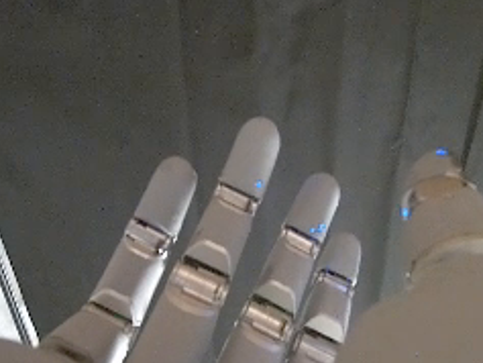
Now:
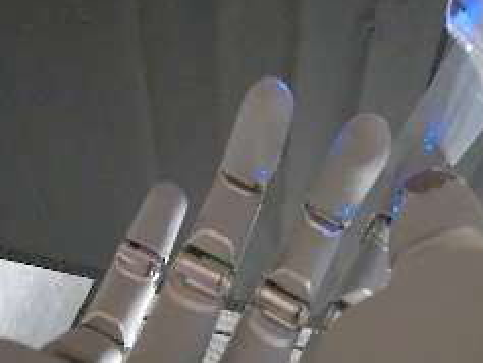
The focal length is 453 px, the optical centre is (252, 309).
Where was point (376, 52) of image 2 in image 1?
[404, 166]
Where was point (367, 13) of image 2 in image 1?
[395, 135]
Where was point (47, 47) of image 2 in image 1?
[111, 178]
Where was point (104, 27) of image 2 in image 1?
[161, 159]
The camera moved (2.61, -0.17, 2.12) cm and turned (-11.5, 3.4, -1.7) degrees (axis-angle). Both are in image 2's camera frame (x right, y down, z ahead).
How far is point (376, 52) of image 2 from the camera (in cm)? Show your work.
Match in image 1: (404, 166)
Lens distortion: small, but non-square pixels can throw off triangulation
Depth by eye ≈ 54.9 cm
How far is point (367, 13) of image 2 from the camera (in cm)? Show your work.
Match in image 1: (395, 135)
Lens distortion: small, but non-square pixels can throw off triangulation
Depth by eye ≈ 52.4 cm
